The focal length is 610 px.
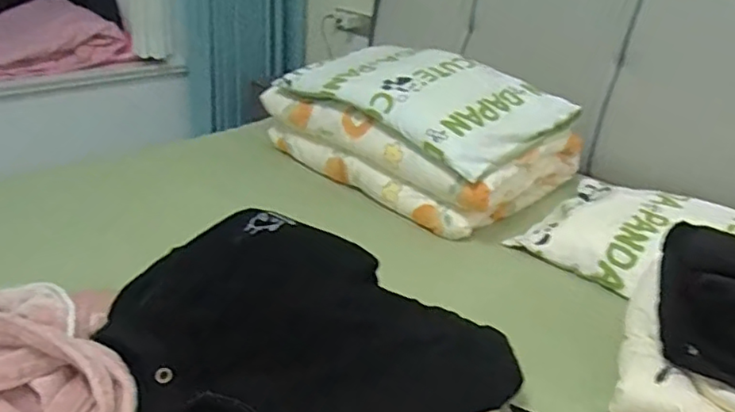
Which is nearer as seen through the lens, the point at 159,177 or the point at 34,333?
the point at 34,333

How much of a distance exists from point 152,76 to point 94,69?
203mm

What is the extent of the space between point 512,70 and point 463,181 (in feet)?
1.949

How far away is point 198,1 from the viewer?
2314mm

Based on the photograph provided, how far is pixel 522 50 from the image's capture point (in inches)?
65.97

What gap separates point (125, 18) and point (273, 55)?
586mm

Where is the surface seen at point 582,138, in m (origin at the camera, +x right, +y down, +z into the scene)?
(0.552, -0.175, 1.573)

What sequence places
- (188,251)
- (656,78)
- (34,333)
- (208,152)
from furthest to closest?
(208,152) > (656,78) > (188,251) > (34,333)

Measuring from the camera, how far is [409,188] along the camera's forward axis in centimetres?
137.6

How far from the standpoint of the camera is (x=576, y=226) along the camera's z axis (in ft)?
4.161

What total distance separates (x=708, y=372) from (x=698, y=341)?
4.5cm

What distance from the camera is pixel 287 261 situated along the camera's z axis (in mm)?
795

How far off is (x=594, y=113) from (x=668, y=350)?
84.2 centimetres

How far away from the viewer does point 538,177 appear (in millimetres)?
1449

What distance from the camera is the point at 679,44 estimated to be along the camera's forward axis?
1.436 m

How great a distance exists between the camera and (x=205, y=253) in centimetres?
80.3

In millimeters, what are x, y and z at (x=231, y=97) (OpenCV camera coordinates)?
(-553, -444, 2485)

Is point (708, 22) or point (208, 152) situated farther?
point (208, 152)

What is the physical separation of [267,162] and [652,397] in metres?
1.149

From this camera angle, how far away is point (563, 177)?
4.948 feet

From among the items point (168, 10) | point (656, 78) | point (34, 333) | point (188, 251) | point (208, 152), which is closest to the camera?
point (34, 333)

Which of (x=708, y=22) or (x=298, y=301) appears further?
(x=708, y=22)

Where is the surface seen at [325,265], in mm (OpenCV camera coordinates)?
(-55, 78, 793)
